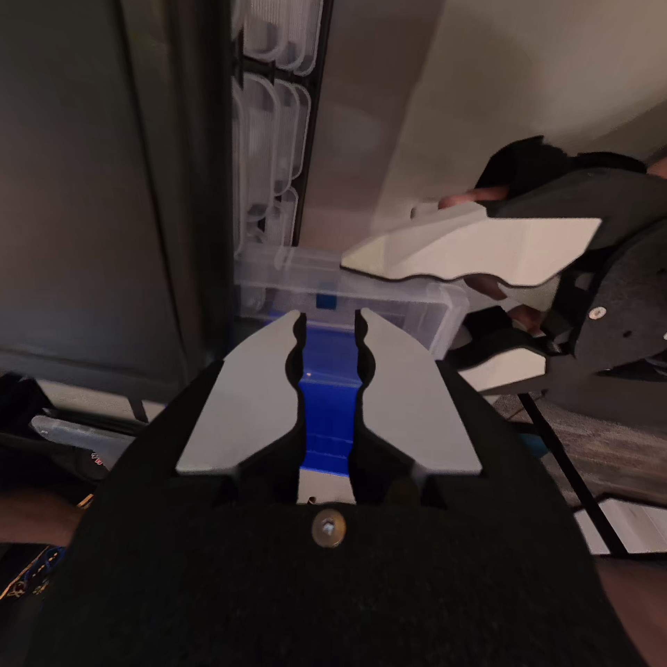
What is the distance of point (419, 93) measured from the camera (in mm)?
215

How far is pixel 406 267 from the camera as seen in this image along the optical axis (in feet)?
0.356

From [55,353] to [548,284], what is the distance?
0.218 metres

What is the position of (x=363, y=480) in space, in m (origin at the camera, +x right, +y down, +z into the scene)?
(0.044, 0.216, 0.411)

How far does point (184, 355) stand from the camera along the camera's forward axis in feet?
0.354

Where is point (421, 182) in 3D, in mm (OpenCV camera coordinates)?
(80, -137, 254)

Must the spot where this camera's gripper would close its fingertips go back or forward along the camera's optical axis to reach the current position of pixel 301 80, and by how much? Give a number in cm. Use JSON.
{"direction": "forward", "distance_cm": 4.3}

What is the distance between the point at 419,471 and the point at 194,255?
0.082 meters

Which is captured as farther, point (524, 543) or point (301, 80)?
point (301, 80)

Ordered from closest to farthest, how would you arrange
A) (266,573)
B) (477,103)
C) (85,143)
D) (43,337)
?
(266,573)
(85,143)
(43,337)
(477,103)

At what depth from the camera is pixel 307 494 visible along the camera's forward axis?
77.5cm

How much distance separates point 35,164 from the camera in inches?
2.70

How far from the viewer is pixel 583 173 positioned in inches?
3.67

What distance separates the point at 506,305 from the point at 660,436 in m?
2.218

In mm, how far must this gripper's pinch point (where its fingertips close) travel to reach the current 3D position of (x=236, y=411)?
78

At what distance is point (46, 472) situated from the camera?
2.890 feet

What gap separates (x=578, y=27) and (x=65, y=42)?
294 mm

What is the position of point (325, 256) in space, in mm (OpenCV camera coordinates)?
(-4, -35, 128)

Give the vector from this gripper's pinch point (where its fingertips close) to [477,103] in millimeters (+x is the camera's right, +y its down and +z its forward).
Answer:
(112, -168, 73)

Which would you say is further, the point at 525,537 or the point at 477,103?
the point at 477,103

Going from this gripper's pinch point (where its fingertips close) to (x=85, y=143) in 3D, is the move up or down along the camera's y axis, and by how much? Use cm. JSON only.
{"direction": "up", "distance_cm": 3.4}

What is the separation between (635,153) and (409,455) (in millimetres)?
329

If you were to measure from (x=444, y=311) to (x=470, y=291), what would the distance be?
23.6cm

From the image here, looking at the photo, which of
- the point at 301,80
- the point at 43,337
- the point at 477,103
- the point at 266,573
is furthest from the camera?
the point at 477,103

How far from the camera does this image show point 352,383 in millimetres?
140

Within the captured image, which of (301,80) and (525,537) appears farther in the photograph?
(301,80)

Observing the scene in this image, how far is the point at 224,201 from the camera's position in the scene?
81 mm
